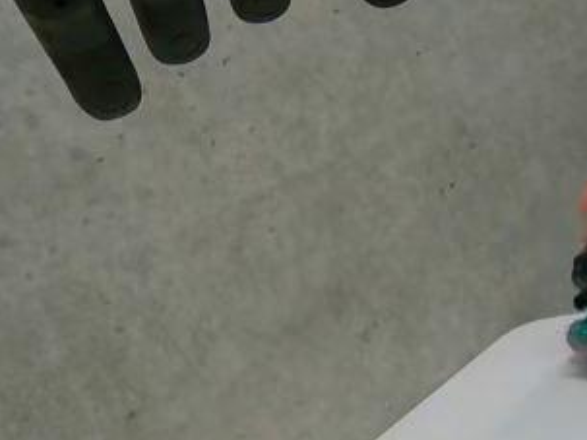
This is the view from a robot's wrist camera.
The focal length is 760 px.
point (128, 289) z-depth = 732 mm.
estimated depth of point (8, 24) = 732 mm.
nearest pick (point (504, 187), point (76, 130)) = Point (76, 130).
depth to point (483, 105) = 1060 mm.
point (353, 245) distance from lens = 884 mm.
